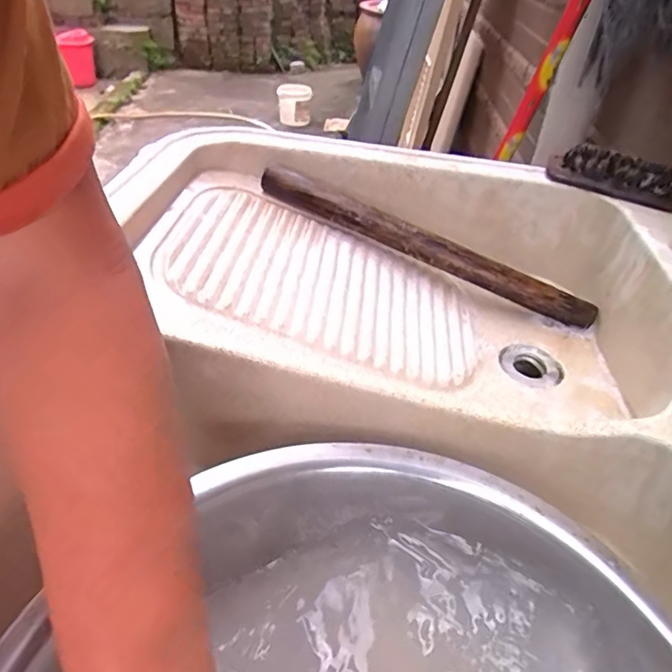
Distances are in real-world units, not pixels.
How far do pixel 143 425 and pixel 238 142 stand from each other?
473mm

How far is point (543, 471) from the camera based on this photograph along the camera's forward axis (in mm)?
429

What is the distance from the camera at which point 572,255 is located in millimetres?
616

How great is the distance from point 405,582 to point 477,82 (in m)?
1.87

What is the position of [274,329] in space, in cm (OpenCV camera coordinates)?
(-5.4, -0.5, 45.7)

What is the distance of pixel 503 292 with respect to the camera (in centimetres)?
59.4

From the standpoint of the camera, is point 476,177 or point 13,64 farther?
point 476,177

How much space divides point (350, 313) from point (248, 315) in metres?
0.11

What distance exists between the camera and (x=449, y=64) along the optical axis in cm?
190.7

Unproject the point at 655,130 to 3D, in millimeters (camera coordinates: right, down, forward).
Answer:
(445, -286, 728)

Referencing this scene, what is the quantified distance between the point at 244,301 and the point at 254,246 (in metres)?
0.10

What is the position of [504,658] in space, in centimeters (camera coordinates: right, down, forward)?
(10.6, 20.4, 32.4)

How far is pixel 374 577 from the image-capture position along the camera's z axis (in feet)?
1.23

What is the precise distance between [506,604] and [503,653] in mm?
30

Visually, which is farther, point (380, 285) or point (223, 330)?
point (380, 285)

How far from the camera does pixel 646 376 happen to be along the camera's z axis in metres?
0.46

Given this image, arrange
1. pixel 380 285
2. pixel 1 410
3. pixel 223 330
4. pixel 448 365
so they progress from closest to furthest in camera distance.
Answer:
1. pixel 1 410
2. pixel 223 330
3. pixel 448 365
4. pixel 380 285

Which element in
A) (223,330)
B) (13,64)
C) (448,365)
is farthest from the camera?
(448,365)

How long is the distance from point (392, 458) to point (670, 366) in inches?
9.71

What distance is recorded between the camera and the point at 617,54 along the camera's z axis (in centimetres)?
67.1

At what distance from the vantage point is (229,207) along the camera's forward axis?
1.864ft

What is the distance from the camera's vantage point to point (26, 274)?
0.697ft

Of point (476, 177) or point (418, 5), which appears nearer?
point (476, 177)
